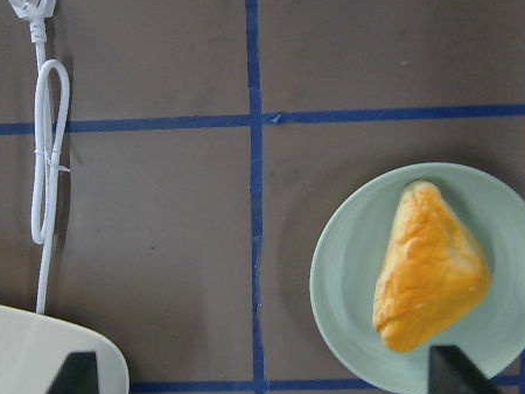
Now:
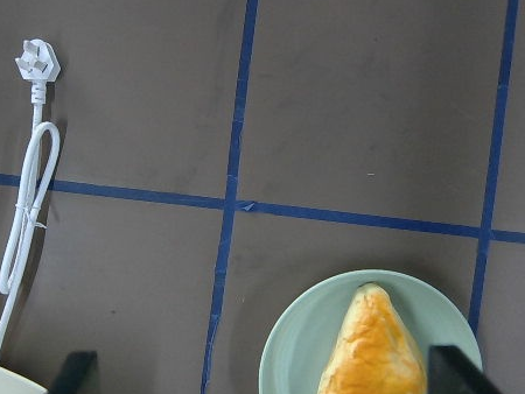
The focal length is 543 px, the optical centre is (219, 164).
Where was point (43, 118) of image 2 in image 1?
[47, 57]
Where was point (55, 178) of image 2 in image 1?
[71, 120]
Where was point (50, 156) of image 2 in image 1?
[61, 97]
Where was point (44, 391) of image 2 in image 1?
[95, 332]
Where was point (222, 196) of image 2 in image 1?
[246, 111]
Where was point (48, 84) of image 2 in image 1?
[46, 20]
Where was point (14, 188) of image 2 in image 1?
[30, 135]
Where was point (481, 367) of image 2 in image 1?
out of view
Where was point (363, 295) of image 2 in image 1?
[411, 193]
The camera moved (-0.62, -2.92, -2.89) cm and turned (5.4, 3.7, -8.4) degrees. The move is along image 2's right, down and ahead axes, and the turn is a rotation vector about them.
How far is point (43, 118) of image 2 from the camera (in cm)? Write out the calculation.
In image 1: (47, 57)
Lens distortion: small
With the camera's turn undone = (47, 57) rotated by (-5.4, -3.7, 8.4) degrees = (25, 81)
Parallax in y = 81 − 118 = -37 px
Pixels from centre = 81 − 164 = -83 px
Depth = (focal length × move down − pixels from centre × move ahead) / parallax = (543 × (-2.92) − (-83) × (-2.89)) / (-37) = (-1585.56 − 239.87) / (-37) = -1825.43 / (-37) = 49.3 cm
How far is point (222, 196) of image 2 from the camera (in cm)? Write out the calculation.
In image 1: (246, 111)
Lens distortion: small
With the camera's turn undone = (246, 111) rotated by (-5.4, -3.7, 8.4) degrees = (215, 164)
Parallax in y = 164 − 196 = -32 px
Pixels from centre = 164 − 164 = 0 px
Depth = (focal length × move down − pixels from centre × move ahead) / parallax = (543 × (-2.92) − 0 × (-2.89)) / (-32) = (-1585.56 − 0) / (-32) = -1585.56 / (-32) = 49.5 cm
